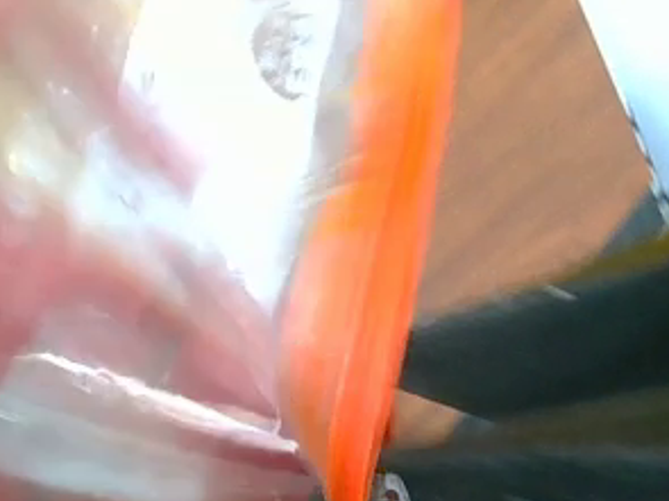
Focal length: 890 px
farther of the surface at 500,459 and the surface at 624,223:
the surface at 624,223
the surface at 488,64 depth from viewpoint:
50.4 centimeters
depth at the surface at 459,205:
45.8 centimeters
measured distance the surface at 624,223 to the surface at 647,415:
46.1 centimeters
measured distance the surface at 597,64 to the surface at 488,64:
12.4 centimeters
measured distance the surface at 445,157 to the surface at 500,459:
33.0 centimeters
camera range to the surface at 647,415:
13.5 centimeters
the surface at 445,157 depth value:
45.9 centimeters
